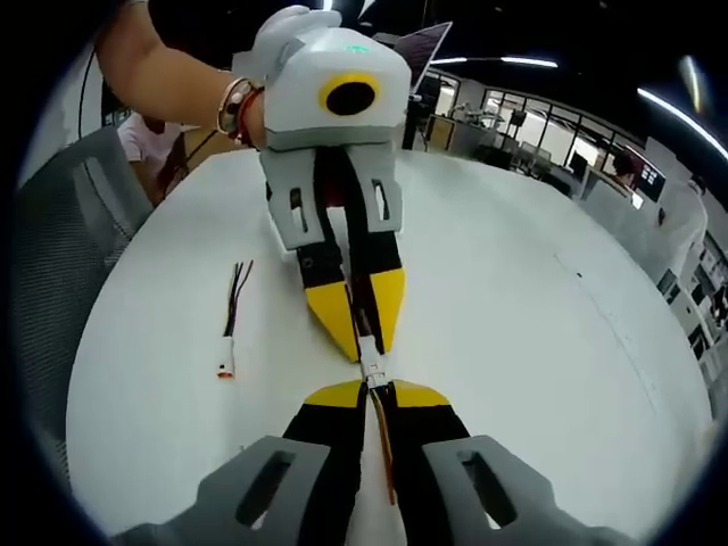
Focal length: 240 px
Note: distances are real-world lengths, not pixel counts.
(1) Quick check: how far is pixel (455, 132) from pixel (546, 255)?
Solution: Roughly 4418 mm in a straight line.
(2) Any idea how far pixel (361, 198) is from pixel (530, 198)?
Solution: Best guess: 557 mm.
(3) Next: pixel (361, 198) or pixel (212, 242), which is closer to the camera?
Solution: Pixel (361, 198), by the look of it.
